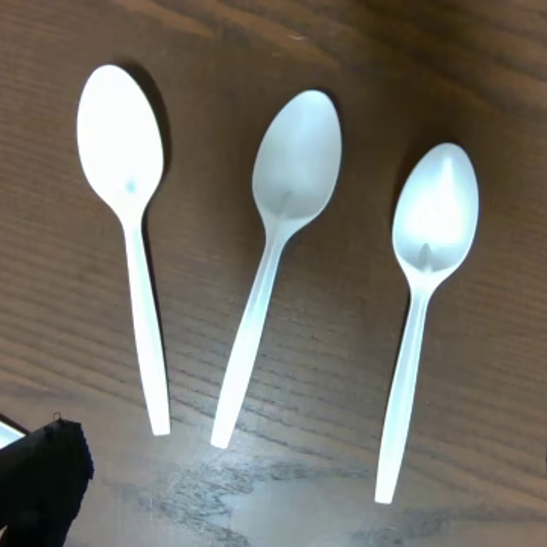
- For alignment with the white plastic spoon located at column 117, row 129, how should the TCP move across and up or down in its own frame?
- Left by 8.7 centimeters; up by 3.3 centimeters.
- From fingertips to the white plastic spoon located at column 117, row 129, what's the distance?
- 18.2 centimeters.
